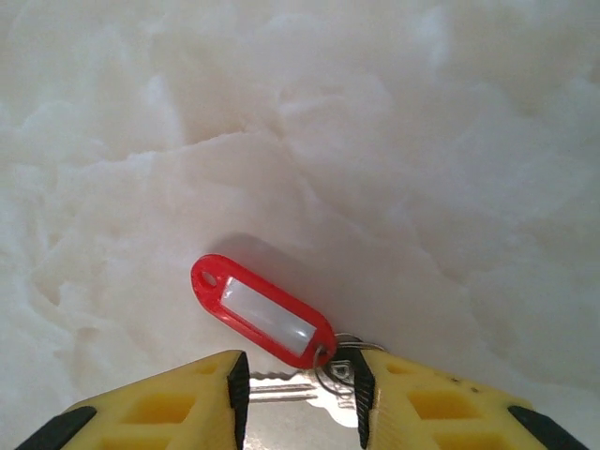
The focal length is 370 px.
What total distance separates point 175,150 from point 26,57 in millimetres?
68

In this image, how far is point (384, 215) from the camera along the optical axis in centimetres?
10.7

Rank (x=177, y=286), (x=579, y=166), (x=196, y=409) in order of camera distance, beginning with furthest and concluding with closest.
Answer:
(x=177, y=286) > (x=579, y=166) > (x=196, y=409)

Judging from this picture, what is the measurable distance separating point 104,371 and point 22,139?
0.289 ft

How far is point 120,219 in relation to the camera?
0.406 ft

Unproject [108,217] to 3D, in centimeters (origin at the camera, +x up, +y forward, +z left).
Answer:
(0.4, 12.5, 6.5)

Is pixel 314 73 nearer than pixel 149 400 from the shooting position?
No

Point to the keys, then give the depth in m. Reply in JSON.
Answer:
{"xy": [321, 391], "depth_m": 0.111}

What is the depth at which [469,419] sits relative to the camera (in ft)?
0.20

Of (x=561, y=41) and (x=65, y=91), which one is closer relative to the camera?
(x=561, y=41)

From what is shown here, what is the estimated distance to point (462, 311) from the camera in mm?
103

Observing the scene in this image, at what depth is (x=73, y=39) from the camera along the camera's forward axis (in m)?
0.13

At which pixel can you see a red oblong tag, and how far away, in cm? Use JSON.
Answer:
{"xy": [263, 312], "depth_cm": 11.1}

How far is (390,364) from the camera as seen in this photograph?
0.266 ft

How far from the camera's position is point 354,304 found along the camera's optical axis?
10.9cm

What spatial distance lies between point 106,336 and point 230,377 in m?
0.07

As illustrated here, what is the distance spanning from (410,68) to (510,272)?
2.51 inches

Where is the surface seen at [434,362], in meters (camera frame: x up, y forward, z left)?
(-0.038, 0.105, -0.038)

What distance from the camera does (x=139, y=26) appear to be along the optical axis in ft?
0.40
